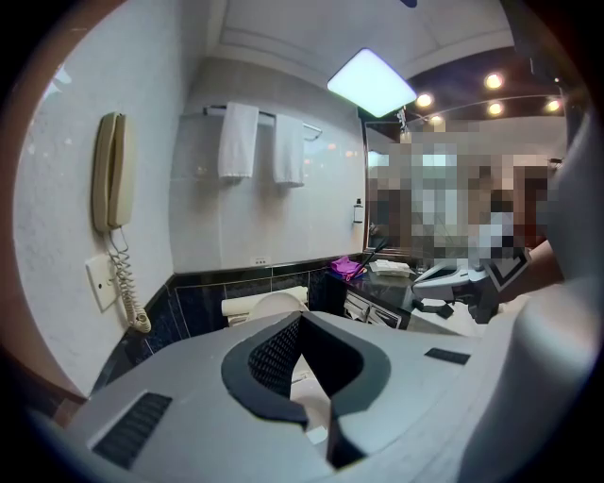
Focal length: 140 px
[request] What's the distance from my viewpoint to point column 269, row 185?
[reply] 65.9 cm.
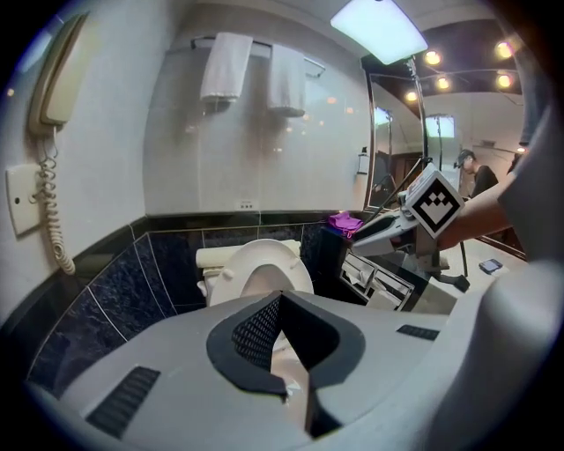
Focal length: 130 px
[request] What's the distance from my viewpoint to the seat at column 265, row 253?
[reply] 40.5 cm.
